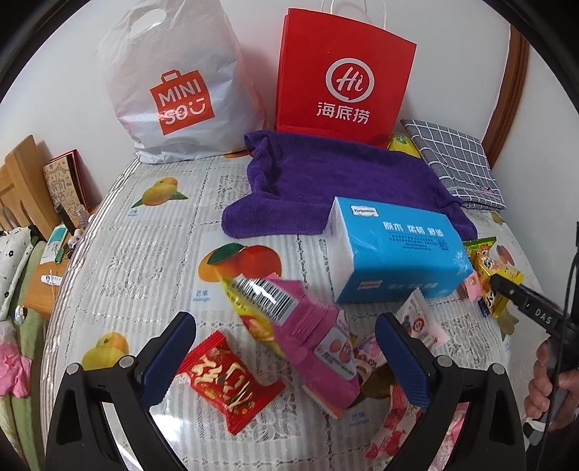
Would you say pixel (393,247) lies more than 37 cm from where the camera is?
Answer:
No.
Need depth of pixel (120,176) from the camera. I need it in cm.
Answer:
30.6 cm.
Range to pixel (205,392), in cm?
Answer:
12.0 cm.
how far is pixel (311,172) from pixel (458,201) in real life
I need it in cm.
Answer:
26.0 cm.
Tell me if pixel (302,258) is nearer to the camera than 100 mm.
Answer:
No.
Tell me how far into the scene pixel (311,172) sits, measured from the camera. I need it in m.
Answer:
0.332 m.
